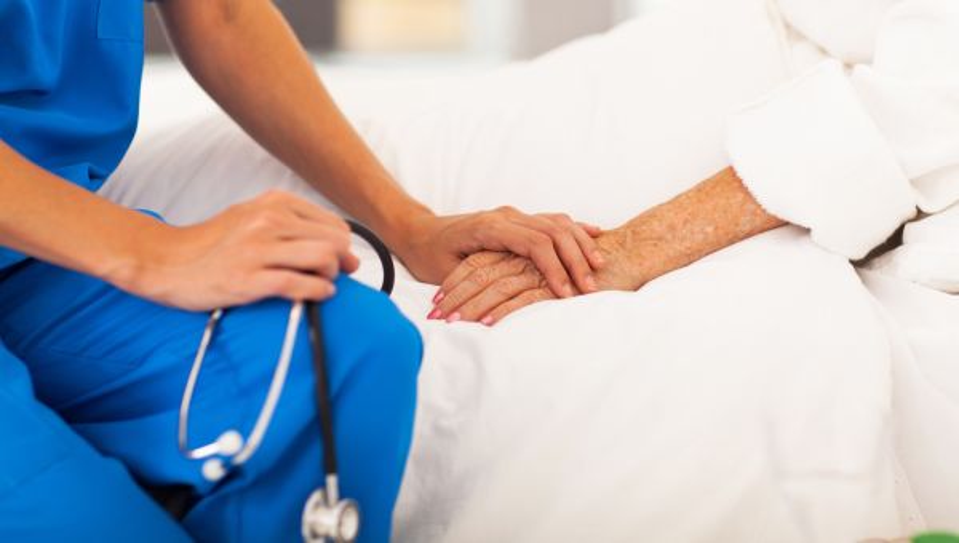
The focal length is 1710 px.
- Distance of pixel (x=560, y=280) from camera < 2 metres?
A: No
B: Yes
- B: Yes
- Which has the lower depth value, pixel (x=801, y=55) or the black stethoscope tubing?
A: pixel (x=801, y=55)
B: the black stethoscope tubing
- B: the black stethoscope tubing
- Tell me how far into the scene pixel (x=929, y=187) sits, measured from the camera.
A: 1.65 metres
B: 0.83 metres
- A: 1.65 metres
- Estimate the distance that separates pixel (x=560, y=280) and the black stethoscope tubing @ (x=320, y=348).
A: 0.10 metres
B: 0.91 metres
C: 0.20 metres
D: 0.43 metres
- D: 0.43 metres
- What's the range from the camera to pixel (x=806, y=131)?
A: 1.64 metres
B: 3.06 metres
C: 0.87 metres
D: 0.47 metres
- A: 1.64 metres
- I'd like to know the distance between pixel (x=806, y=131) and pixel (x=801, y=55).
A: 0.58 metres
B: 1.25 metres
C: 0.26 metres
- C: 0.26 metres
